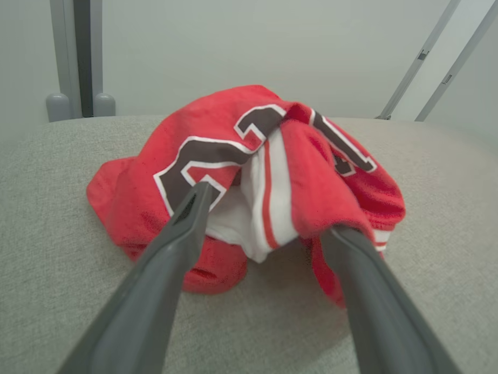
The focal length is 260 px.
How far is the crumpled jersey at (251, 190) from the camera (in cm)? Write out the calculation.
Actual size ≈ 11.9 cm
Endpoints: (191, 292), (303, 104)
Apparent size = √((303 − 191)² + (292 − 104)²) = 219 px
Distance from the camera = focal length × actual size / apparent size = 260 × 11.9 / 219 = 14.1 cm
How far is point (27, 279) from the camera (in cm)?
14.3
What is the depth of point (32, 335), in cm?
12.3
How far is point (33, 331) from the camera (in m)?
0.125
